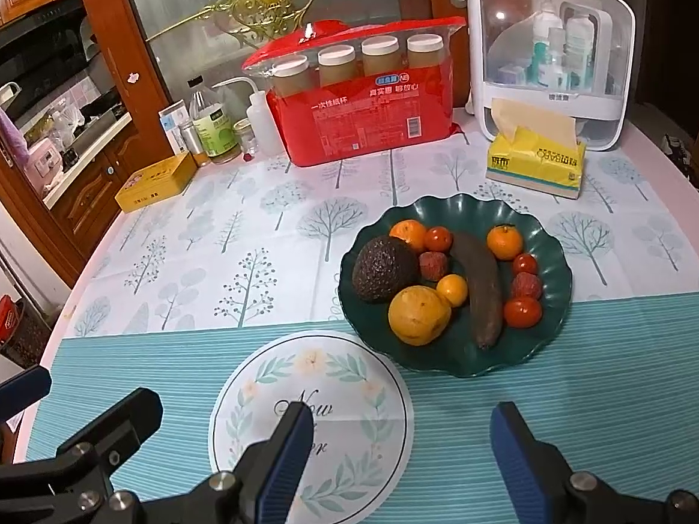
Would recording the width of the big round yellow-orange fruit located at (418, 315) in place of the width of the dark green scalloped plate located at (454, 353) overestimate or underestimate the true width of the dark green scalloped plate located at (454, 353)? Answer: Underestimate.
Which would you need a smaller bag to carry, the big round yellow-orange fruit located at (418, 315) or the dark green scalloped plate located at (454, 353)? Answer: The big round yellow-orange fruit.
